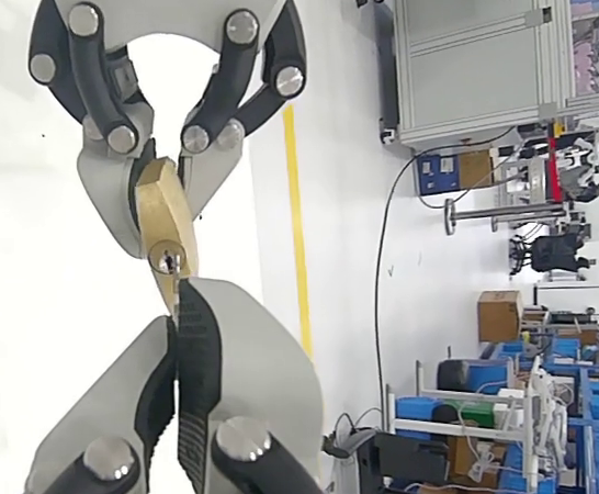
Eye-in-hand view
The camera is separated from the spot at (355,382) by 2.97 m.
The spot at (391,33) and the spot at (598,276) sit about 4.74 m from each other.
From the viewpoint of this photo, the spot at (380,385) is 3.31 m away.
